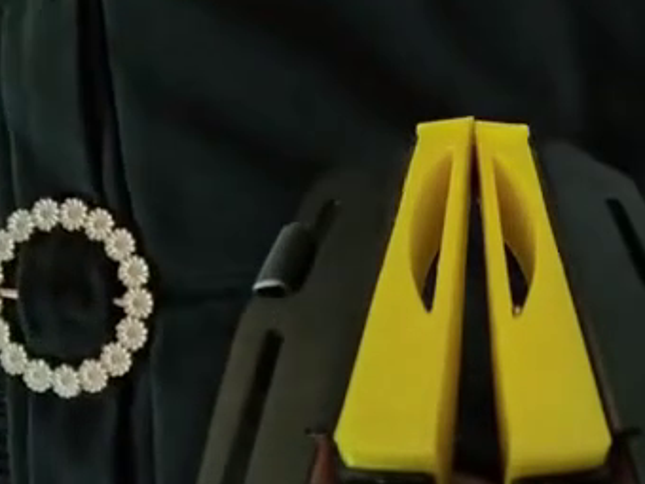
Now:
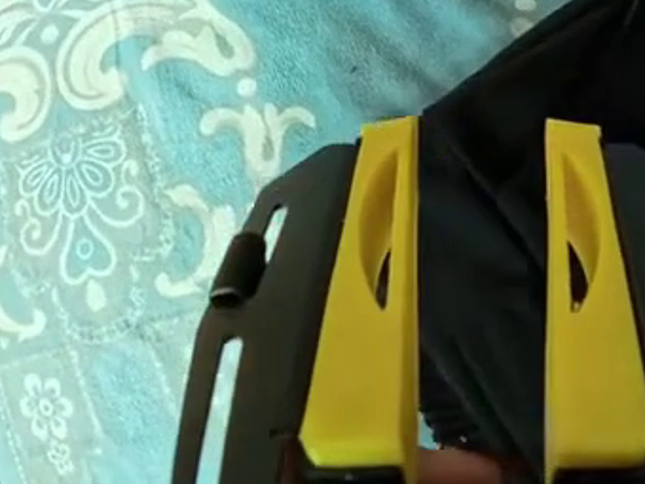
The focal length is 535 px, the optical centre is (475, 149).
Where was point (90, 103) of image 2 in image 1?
out of view
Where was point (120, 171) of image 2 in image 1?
out of view
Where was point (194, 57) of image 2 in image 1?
out of view
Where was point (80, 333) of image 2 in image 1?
out of view
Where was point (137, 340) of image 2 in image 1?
out of view
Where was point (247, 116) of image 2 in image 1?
out of view
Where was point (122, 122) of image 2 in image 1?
out of view
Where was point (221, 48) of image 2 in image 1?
out of view
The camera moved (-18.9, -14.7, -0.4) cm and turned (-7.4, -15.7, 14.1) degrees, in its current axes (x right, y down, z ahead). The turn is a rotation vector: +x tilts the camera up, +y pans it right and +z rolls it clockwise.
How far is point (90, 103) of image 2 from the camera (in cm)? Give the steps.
Same point in image 1: out of view, so can't triangulate
Depth by eye ~ 30.7 cm
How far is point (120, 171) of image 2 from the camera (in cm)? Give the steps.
Same point in image 1: out of view, so can't triangulate
Depth by eye ~ 29.9 cm
